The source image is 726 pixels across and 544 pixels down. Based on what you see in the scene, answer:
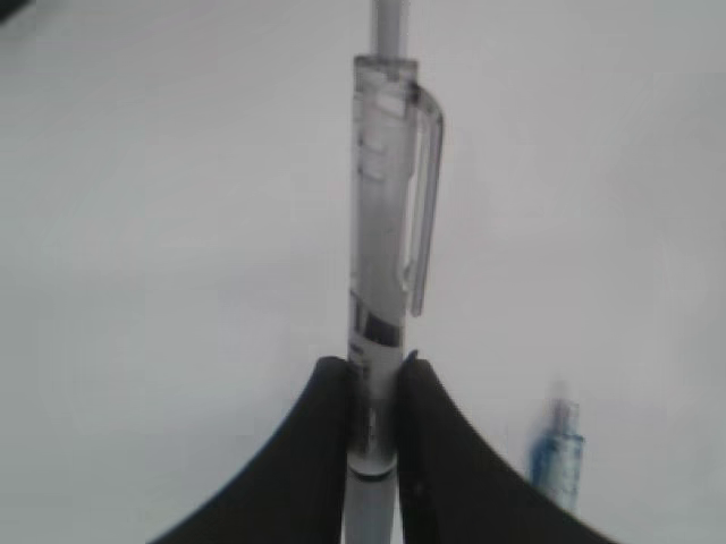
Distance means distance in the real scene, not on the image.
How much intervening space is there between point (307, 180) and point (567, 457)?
0.137 metres

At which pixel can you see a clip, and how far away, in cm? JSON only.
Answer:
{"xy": [424, 215], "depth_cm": 21.3}

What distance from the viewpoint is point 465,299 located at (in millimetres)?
211

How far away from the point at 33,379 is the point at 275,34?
154 mm

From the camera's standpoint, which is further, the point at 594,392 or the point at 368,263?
the point at 594,392

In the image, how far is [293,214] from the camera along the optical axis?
0.210 meters

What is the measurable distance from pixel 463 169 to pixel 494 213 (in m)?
0.021

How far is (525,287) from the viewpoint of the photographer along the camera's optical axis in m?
0.213

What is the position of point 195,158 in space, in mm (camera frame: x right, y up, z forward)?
(-63, 36, 210)

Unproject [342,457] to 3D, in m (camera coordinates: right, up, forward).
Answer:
(-0.004, -0.034, 0.094)

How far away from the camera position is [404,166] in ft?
0.322

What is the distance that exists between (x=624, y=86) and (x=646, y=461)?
0.144m

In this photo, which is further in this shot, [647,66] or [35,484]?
[647,66]

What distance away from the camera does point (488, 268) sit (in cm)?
21.3

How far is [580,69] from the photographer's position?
22.3 cm

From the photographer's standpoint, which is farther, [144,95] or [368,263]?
[144,95]

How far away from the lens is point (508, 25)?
0.223 metres

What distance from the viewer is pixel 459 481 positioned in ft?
0.245
